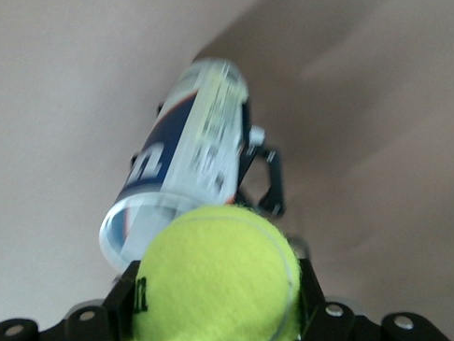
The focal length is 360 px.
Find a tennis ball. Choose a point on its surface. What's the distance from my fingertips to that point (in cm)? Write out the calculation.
Where the fingertips would meet: pixel (220, 273), depth ~ 16.4 cm
Tennis ball: pixel (218, 279), depth ~ 12.3 cm
Ahead = object depth - fingertip depth = 12.3 - 16.4 = -4.1 cm
Right of the fingertips ~ 0.2 cm
Down from the fingertips ~ -1.3 cm
Total distance = sqrt(ahead**2 + right**2 + down**2) = sqrt((-4.1)**2 + 0.2**2 + (-1.3)**2) = 4.3 cm
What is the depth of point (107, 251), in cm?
22.2
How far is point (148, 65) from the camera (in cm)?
37.4
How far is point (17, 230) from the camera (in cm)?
53.8
